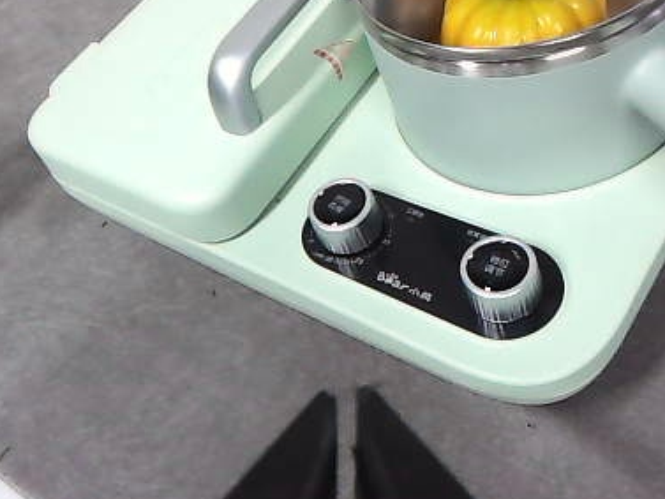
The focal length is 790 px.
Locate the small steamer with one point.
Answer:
(540, 106)

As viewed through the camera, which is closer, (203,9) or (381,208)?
(381,208)

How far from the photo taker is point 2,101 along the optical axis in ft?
2.118

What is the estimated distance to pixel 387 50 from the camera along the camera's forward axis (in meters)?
0.351

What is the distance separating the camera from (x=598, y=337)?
0.326 m

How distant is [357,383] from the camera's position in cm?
40.8

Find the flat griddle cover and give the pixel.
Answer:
[179,89]

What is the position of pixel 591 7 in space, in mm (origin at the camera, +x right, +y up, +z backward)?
(123, 115, -373)

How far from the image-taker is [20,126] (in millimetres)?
621

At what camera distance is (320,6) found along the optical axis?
16.52 inches

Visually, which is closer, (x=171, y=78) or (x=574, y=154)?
(x=574, y=154)

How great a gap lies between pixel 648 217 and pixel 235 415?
225 millimetres

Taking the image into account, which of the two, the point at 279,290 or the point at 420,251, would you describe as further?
the point at 279,290

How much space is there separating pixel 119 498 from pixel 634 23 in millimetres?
327

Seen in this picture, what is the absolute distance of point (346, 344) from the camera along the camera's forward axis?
16.64 inches

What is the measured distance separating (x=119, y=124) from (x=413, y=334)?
212 millimetres

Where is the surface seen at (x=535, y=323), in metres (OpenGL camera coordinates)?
(0.085, -0.031, -0.335)

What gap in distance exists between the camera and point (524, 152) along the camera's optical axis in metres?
0.351

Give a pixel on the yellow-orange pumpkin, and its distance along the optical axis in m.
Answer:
[521, 0], 0.380 m

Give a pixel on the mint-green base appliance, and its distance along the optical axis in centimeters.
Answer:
[295,249], 39.9 centimeters

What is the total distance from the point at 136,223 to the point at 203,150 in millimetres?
69
